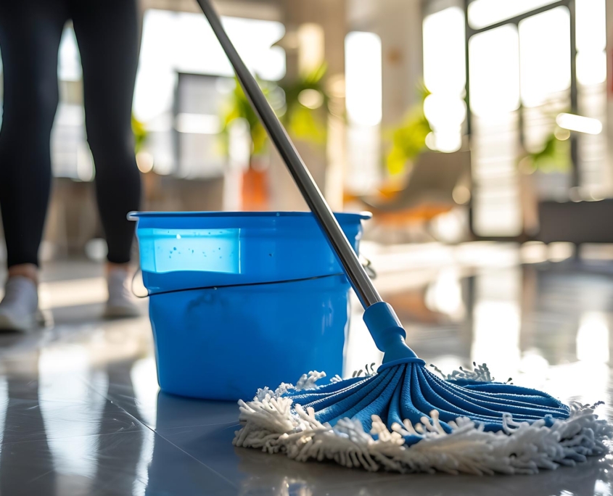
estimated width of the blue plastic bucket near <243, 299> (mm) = 242
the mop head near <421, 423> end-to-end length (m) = 0.37
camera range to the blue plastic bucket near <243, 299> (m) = 1.36
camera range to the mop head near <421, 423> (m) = 1.12
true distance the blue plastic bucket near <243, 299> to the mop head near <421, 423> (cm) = 33
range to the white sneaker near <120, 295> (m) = 2.09
